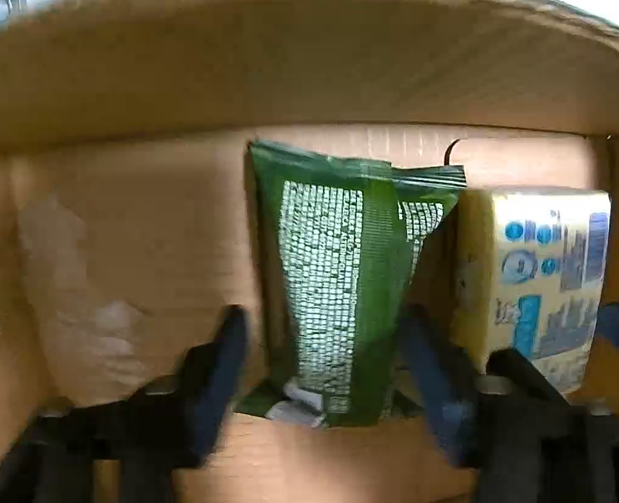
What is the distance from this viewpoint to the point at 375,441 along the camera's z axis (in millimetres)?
188

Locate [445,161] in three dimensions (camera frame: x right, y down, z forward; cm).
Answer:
(6.0, -3.9, 15.4)

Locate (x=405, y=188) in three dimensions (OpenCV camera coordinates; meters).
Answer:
(0.034, -0.022, 0.129)

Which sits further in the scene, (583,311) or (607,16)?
(607,16)

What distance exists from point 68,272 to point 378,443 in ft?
0.593

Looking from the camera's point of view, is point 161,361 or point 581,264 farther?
point 161,361

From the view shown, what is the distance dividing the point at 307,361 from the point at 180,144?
0.319 ft

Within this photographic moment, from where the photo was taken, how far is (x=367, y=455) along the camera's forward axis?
19.0 centimetres

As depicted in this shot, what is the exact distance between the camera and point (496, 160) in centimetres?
15.6

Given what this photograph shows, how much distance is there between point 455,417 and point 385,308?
0.051 meters

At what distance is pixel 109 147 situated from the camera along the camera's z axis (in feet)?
0.457

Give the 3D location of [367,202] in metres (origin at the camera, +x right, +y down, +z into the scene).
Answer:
(0.019, -0.016, 0.123)

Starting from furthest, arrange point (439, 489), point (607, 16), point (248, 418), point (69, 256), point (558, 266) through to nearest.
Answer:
point (607, 16)
point (439, 489)
point (248, 418)
point (69, 256)
point (558, 266)

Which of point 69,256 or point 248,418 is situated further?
point 248,418

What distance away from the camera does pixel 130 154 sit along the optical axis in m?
0.141

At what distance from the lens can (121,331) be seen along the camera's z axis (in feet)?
0.518

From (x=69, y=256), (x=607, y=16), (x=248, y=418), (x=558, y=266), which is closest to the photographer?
(x=558, y=266)

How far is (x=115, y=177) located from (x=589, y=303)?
21.0 cm

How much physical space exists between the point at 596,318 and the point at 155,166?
0.204 m

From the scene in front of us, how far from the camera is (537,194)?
11.8 centimetres

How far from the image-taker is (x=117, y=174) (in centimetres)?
14.2

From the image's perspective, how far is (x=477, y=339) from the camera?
13.0cm

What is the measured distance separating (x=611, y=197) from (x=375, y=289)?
0.162m
